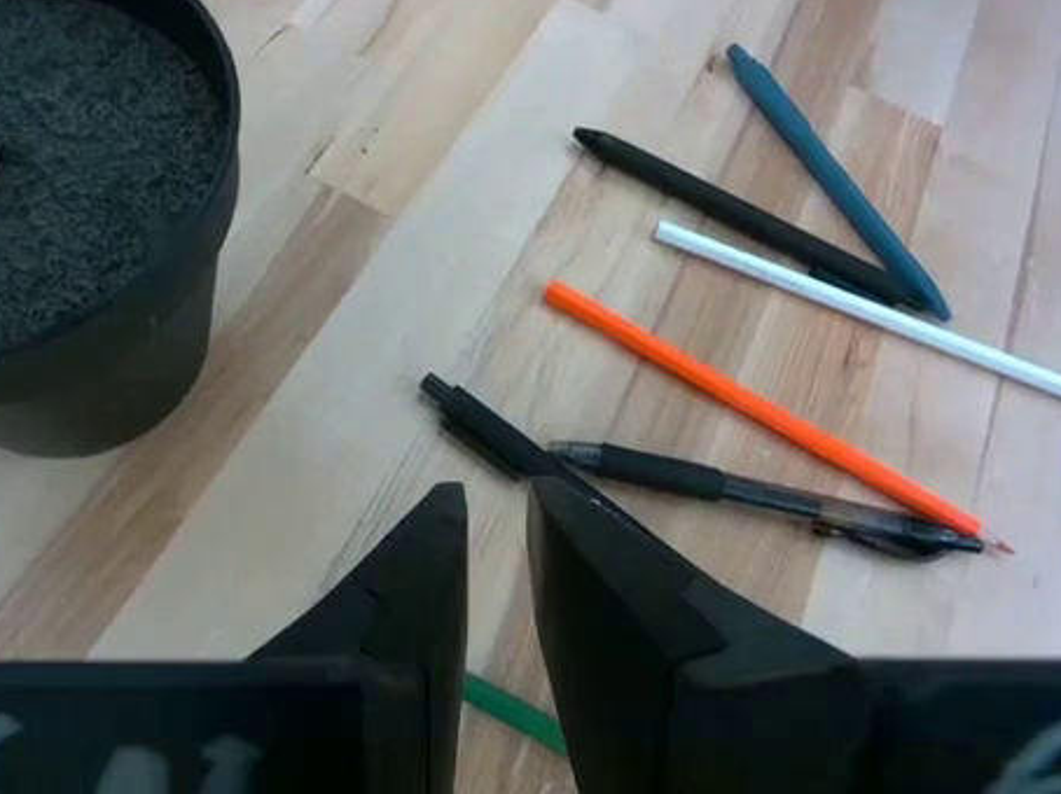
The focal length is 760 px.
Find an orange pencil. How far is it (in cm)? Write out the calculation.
Pixel: (819, 442)
Edges: (548, 289), (1010, 551)
Size in the image = sqrt((1010 - 548)**2 + (551 - 289)**2) = 531 px
Real size ~ 17.5 cm
Distance = focal length * real size / size in the image = 760 * 17.5 / 531 = 25.0 cm
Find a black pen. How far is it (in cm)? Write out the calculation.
Pixel: (886, 528)
Edges: (550, 446), (976, 553)
Size in the image = sqrt((976 - 550)**2 + (553 - 446)**2) = 439 px
Real size ~ 14.3 cm
Distance = focal length * real size / size in the image = 760 * 14.3 / 439 = 24.8 cm
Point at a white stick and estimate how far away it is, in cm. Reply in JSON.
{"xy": [674, 234], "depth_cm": 28.3}
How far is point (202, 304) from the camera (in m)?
0.200
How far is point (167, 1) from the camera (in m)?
0.179
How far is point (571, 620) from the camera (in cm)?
8.4
